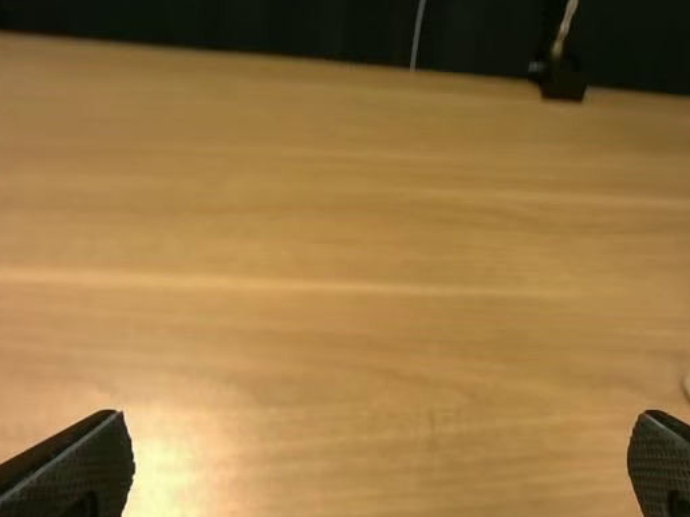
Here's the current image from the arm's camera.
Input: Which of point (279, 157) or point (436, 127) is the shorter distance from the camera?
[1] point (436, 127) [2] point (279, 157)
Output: [2] point (279, 157)
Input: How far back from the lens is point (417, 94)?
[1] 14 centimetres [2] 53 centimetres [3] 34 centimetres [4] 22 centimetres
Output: [2] 53 centimetres
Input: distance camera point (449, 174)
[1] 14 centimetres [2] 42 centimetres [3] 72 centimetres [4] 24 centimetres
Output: [2] 42 centimetres
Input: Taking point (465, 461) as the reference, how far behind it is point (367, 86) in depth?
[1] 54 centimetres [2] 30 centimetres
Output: [2] 30 centimetres
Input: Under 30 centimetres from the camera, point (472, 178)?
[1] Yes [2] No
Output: [2] No
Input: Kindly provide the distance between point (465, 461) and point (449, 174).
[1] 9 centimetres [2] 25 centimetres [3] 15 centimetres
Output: [2] 25 centimetres
